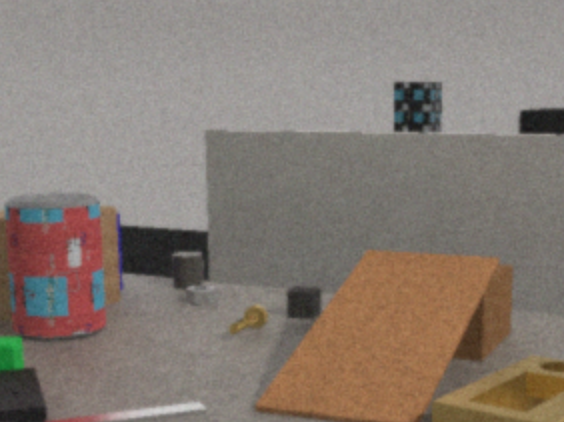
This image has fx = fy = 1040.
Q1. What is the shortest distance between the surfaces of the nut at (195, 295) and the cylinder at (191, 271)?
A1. 52mm

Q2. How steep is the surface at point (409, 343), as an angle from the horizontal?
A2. 18°

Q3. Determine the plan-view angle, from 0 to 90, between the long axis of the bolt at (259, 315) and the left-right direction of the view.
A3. 69°

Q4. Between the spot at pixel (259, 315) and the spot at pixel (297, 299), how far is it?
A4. 51mm

